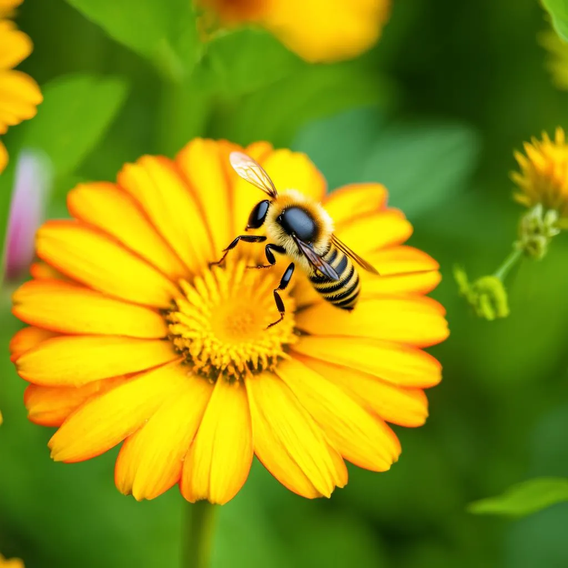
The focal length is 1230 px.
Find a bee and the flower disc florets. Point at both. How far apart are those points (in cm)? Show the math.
Bee: at (300, 240), depth ≈ 14.5 cm
Flower disc florets: at (231, 322), depth ≈ 14.3 cm
Offset in the image plane ≈ 1.3 cm
Depth offset = 14.5 - 14.3 = 0.2 cm
Straight-line distance = √(offset in the image plane² + depth offset²) = √(1.3² + 0.2²) = 1.3 cm
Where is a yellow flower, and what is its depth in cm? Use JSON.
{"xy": [215, 333], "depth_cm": 14.2}
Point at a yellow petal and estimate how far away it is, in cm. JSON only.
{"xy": [91, 359], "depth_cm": 12.7}
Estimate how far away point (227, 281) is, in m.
0.146
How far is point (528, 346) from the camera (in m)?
0.181
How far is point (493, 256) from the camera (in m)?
0.191
